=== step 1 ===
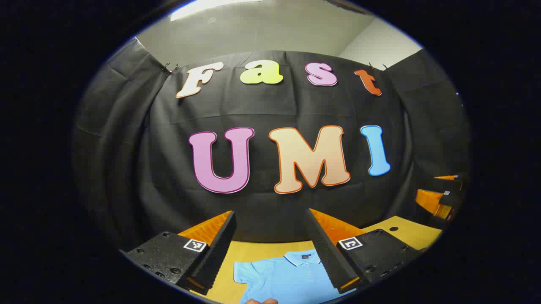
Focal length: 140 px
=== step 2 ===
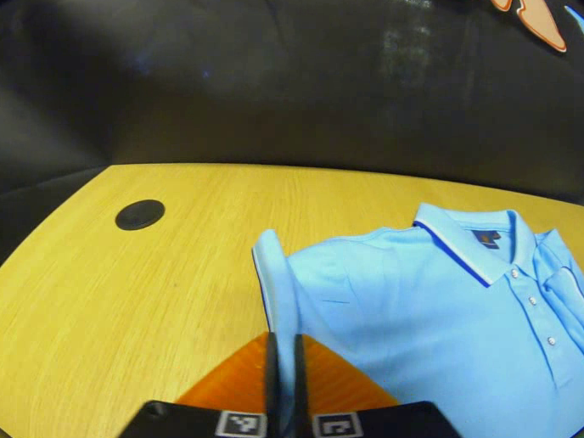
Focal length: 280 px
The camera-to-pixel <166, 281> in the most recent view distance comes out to 0.167m.
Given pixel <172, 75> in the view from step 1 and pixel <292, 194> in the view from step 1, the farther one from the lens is pixel <172, 75> in the view from step 1.
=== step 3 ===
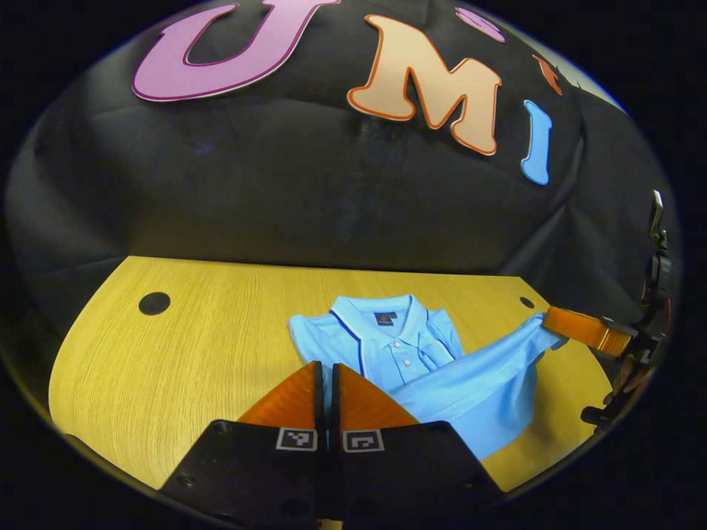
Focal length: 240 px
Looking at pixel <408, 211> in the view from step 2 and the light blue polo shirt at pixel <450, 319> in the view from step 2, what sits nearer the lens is the light blue polo shirt at pixel <450, 319> in the view from step 2.
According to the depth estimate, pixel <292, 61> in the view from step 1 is 0.621m from the camera.
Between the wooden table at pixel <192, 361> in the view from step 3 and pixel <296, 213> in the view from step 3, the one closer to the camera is the wooden table at pixel <192, 361> in the view from step 3.
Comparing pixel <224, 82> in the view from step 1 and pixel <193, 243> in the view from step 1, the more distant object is pixel <224, 82> in the view from step 1.
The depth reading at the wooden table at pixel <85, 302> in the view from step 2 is 0.140m.
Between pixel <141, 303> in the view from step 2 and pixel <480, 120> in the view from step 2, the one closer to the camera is pixel <141, 303> in the view from step 2.
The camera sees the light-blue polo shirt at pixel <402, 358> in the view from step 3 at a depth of 0.281m.
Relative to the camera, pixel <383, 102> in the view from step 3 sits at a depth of 0.270m.
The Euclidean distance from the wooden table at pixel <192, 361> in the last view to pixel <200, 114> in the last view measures 0.358m.
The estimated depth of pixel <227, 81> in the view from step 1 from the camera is 0.609m.
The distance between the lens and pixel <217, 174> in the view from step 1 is 0.528m.
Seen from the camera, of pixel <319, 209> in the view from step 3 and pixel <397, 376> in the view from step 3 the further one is pixel <319, 209> in the view from step 3.
